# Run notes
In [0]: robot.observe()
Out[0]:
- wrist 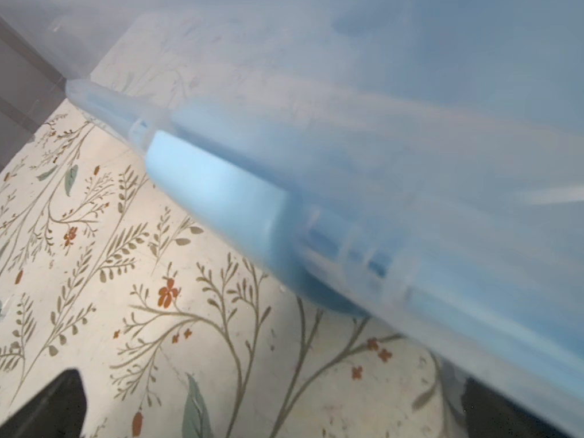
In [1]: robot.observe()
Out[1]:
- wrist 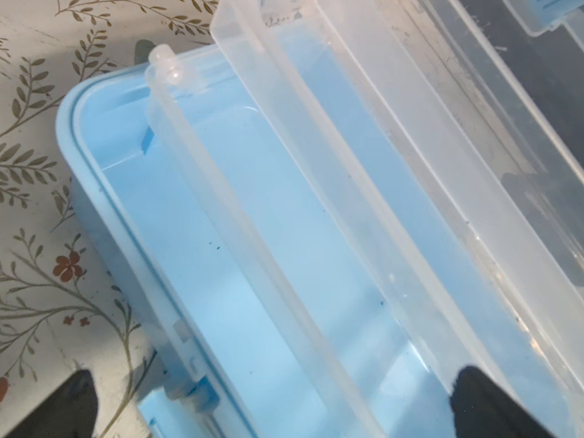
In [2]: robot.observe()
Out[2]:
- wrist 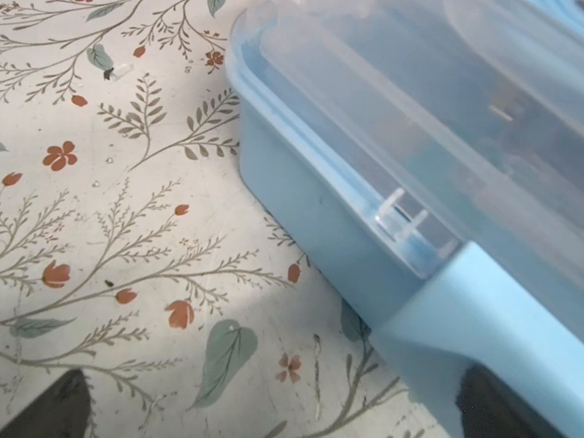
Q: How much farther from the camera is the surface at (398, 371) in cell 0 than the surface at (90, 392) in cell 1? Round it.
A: 3cm
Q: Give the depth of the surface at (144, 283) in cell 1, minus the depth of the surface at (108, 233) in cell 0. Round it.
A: -11cm
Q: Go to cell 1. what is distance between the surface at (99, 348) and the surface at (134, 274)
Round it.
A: Approximately 8cm
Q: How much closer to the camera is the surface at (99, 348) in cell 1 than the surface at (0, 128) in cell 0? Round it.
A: 22cm
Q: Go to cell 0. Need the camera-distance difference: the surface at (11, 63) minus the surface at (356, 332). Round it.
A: Approximately 24cm
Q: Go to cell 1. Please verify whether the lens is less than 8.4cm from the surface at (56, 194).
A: Nope
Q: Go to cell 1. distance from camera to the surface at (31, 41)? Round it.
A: Approximately 20cm
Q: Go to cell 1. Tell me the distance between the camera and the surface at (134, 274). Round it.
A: Approximately 13cm
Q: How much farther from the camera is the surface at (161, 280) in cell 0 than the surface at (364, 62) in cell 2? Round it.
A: 9cm
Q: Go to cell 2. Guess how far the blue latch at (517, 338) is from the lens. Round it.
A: Approximately 9cm
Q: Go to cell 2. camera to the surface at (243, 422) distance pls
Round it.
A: Approximately 15cm
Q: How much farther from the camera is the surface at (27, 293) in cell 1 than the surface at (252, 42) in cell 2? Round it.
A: 5cm
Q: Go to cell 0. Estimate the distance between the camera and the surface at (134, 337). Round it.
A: Approximately 19cm
